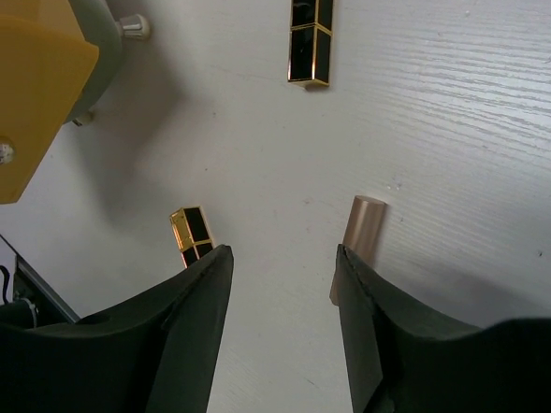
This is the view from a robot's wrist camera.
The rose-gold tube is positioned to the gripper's right.
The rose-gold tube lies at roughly 247 mm from the camera.
